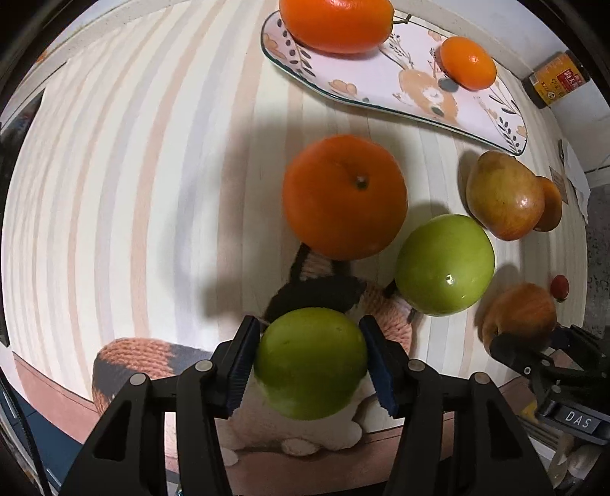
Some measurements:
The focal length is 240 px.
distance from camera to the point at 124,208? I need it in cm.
12 centimetres
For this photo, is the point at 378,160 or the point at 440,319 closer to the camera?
The point at 378,160
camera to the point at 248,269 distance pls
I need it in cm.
13 centimetres
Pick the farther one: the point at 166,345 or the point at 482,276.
The point at 166,345
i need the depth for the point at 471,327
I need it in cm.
15 centimetres
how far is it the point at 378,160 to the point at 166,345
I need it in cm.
16 centimetres
